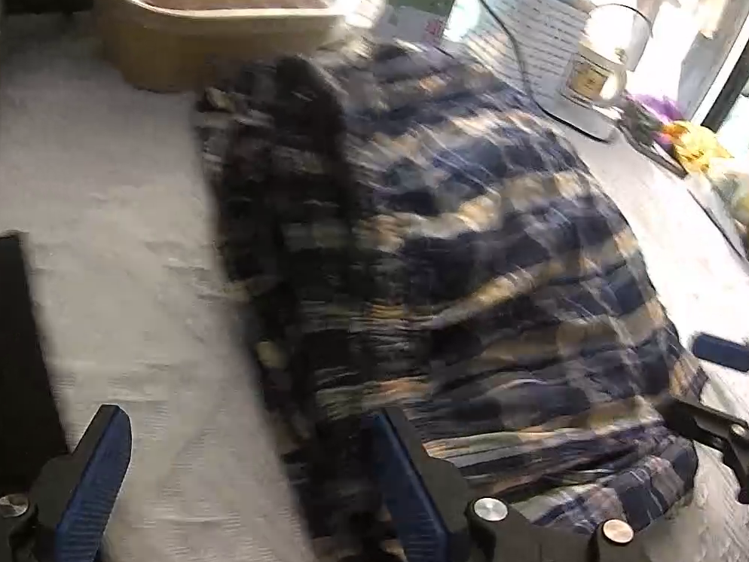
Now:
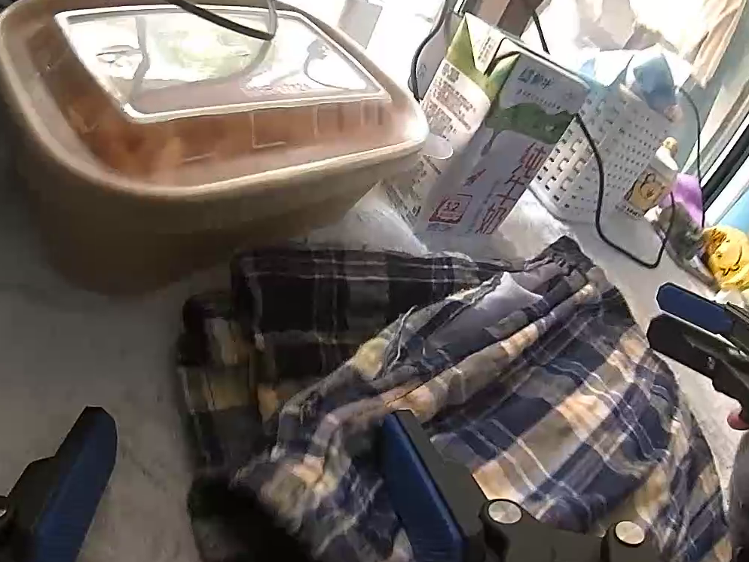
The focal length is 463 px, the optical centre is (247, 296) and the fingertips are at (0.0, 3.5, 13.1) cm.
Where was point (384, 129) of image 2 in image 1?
[318, 7]
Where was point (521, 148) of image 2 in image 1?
[423, 20]
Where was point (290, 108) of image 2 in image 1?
out of view
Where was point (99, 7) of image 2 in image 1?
out of view
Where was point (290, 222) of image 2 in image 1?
[257, 43]
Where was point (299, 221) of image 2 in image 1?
[262, 43]
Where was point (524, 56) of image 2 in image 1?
out of view
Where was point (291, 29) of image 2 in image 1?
out of view
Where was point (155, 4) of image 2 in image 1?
out of view
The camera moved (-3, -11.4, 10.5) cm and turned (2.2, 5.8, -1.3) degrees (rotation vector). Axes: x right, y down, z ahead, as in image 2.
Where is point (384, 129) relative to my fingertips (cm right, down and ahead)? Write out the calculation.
Match in image 1: (318, 7)
Lens distortion: noticeable, but triangulation still works here
Corrected for the turn = (318, 7) rotated by (-2.2, -5.8, 1.3) degrees = (276, 35)
Shift in x = 276 - 384 = -108 px
Pixels from centre = 276 - 247 = 29 px
Depth = (focal length · move right - pixels from centre · move ahead) / shift = (463 · (-3) - 29 · 10.5) / (-108) = (-1389 - 304.5) / (-108) = -1693.5 / (-108) = 15.7 cm
Right of the camera ≈ 5.0 cm
Down from the camera ≈ -6.1 cm
From the fingertips = (right, down, depth) - fingertips = (5.0, -6.1, 15.7) - (0.0, 3.5, 13.1) = (5.0, -9.6, 2.6) cm
Between the fingers? no
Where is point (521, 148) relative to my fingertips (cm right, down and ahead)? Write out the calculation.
Match in image 1: (423, 20)
Lens distortion: noticeable, but triangulation still works here
Corrected for the turn = (423, 20) rotated by (-2.2, -5.8, 1.3) degrees = (374, 55)
Shift in x = 374 - 521 = -147 px
Pixels from centre = 374 - 247 = 127 px
Depth = (focal length · move right - pixels from centre · move ahead) / shift = (463 · (-3) - 127 · 10.5) / (-147) = (-1389 - 1333.5) / (-147) = -2722.5 / (-147) = 18.5 cm
Right of the camera ≈ 13.1 cm
Down from the camera ≈ -7.1 cm
From the fingertips = (right, down, depth) - fingertips = (13.1, -7.1, 18.5) - (0.0, 3.5, 13.1) = (13.1, -10.6, 5.4) cm
Between the fingers? no
